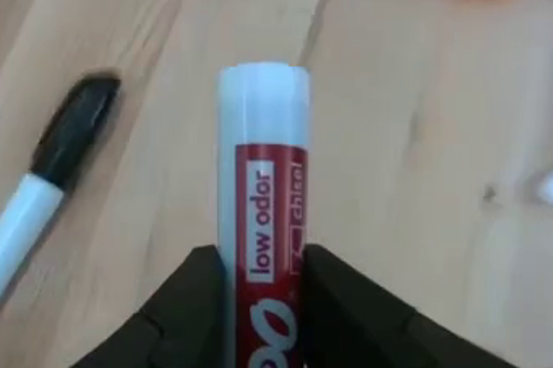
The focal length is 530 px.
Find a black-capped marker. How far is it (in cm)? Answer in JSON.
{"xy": [83, 114], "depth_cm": 15.3}
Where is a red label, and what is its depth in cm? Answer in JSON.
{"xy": [270, 162], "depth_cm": 8.7}
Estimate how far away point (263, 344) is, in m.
0.084
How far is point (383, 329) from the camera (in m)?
0.070
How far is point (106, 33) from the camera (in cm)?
16.8
